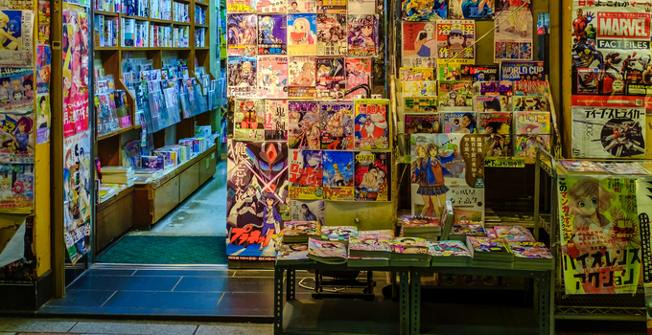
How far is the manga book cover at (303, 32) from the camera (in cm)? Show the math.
Edge pixels: (301, 13), (301, 55)
Actual span ≈ 30.5 cm
Span in pixels = 55 − 13 = 42 px
Focal length ≈ 640 px
Distance = focal length × actual span ÷ span in pixels = 640 × 30.5 ÷ 42 = 464.8 cm
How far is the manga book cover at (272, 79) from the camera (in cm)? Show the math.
Edge pixels: (272, 55), (272, 98)
Actual span ≈ 31.4 cm
Span in pixels = 98 − 55 = 43 px
Distance = focal length × actual span ÷ span in pixels = 640 × 31.4 ÷ 43 = 467.3 cm
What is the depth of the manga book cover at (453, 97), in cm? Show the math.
Edge pixels: (437, 96), (472, 96)
Actual span ≈ 24.0 cm
Span in pixels = 472 − 437 = 35 px
Distance = focal length × actual span ÷ span in pixels = 640 × 24.0 ÷ 35 = 438.9 cm
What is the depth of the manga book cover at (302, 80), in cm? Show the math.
Edge pixels: (302, 56), (302, 98)
Actual span ≈ 30.6 cm
Span in pixels = 98 − 56 = 42 px
Distance = focal length × actual span ÷ span in pixels = 640 × 30.6 ÷ 42 = 466.3 cm
